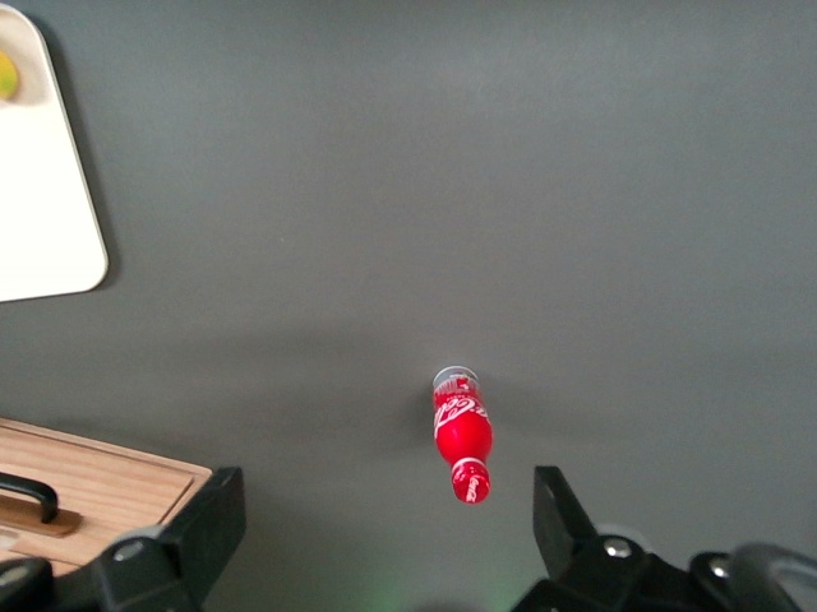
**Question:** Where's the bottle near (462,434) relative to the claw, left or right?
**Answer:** Right

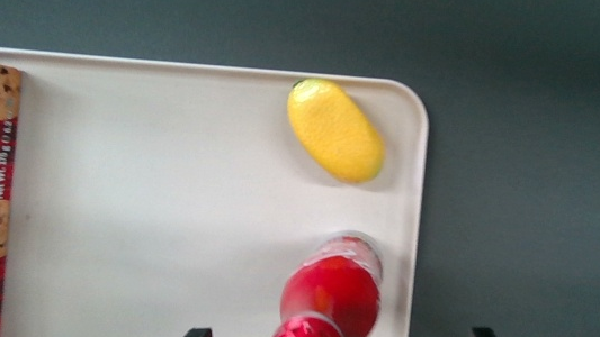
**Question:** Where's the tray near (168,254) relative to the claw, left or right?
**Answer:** Left

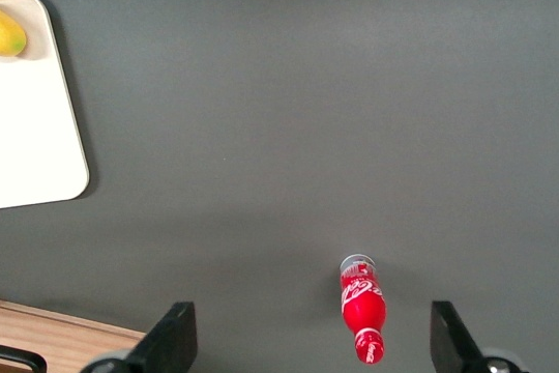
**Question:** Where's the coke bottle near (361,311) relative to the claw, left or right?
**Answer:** Right

